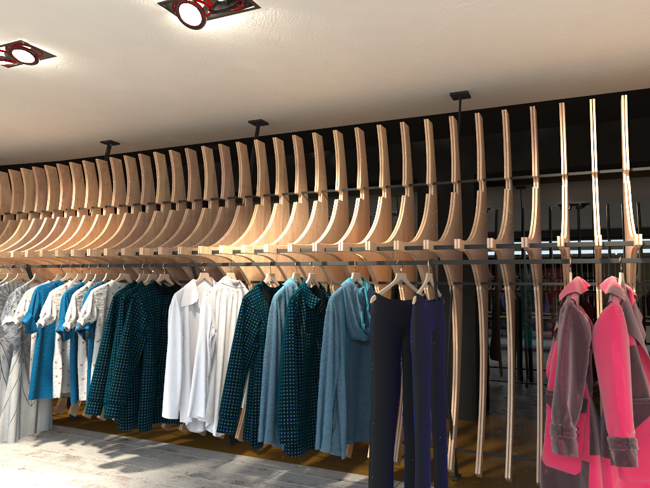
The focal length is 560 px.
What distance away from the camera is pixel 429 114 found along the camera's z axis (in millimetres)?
4850

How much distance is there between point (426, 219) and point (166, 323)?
2104 mm

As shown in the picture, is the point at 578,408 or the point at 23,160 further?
the point at 23,160

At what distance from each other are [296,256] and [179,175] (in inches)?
67.6

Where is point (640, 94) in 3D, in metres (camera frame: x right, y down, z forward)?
(2.61, -1.15, 4.65)

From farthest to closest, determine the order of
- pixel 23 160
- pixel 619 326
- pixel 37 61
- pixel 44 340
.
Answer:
pixel 23 160 → pixel 44 340 → pixel 37 61 → pixel 619 326

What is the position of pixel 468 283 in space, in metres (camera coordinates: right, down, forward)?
(0.98, 0.33, 3.83)

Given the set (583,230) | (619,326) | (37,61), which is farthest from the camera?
(583,230)

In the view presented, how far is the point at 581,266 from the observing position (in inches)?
224

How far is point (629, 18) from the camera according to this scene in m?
3.14

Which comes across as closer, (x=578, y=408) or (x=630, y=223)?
(x=578, y=408)

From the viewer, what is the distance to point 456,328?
3.93m

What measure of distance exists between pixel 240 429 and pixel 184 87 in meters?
2.67

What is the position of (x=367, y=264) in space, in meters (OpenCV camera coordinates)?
(0.27, 0.19, 3.60)

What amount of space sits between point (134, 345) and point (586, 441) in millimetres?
2955

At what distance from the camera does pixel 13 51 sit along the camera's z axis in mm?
3659

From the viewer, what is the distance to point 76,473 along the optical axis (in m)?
3.78

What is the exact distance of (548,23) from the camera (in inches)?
126

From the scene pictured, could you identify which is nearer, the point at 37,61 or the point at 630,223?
the point at 630,223

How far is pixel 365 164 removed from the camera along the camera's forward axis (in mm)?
4463

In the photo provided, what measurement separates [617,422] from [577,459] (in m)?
0.36

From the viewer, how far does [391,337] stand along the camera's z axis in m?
3.36

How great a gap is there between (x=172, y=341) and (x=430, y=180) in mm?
2136
